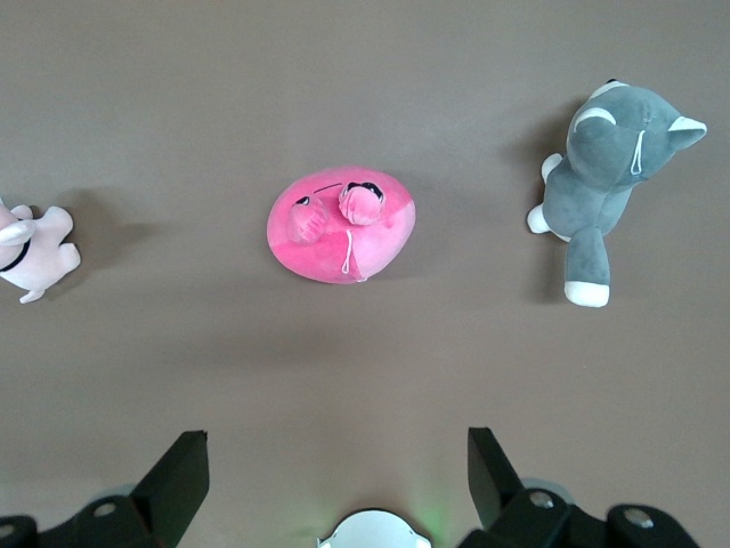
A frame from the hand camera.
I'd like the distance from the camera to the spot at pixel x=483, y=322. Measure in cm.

About 66.8 cm from the camera.

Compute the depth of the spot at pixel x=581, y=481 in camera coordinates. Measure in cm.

Roughly 71.4 cm.

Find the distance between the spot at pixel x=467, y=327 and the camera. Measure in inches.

About 26.4 in from the camera.

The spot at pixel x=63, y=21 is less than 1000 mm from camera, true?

Yes

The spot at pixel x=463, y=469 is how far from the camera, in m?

0.713 m from the camera.

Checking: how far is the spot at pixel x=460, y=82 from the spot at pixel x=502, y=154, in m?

Close to 0.115 m.

